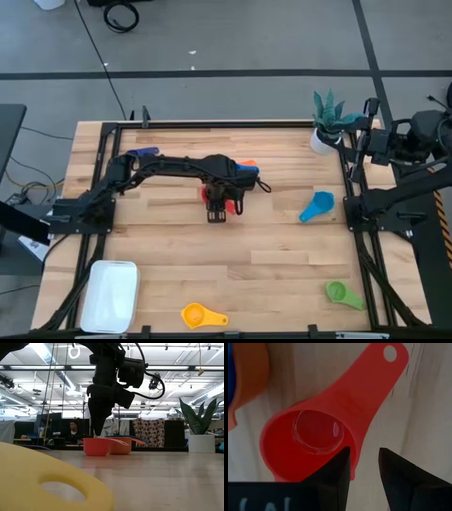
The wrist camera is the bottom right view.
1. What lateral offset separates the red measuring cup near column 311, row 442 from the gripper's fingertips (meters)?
left 0.053
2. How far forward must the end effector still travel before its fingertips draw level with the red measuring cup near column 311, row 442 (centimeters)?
4.5
